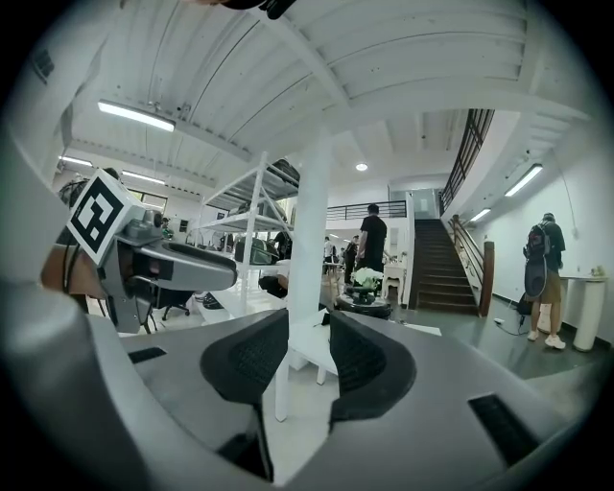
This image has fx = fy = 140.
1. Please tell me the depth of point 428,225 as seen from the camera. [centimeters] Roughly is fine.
Maybe 475 centimeters.
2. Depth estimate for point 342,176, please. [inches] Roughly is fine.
It's 300 inches away.
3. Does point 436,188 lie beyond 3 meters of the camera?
yes
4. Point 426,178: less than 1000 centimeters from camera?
yes
